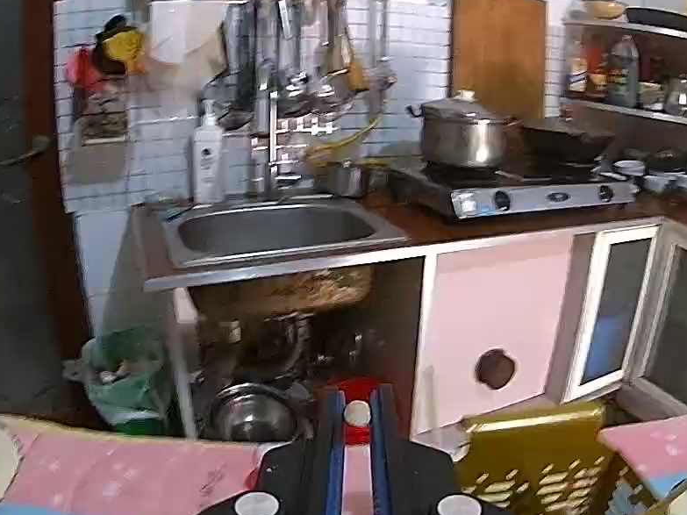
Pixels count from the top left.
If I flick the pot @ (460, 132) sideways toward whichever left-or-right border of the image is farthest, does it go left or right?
left
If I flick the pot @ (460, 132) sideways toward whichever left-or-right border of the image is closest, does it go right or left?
right
